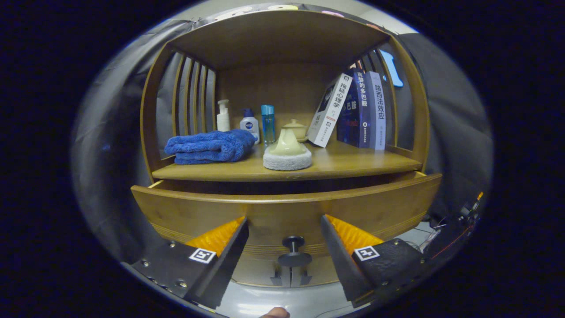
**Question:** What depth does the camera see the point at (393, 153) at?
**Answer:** Approx. 279 mm

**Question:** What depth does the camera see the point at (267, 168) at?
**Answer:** Approx. 209 mm

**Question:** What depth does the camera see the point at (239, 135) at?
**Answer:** Approx. 274 mm

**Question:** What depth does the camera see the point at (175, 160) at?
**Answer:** Approx. 240 mm

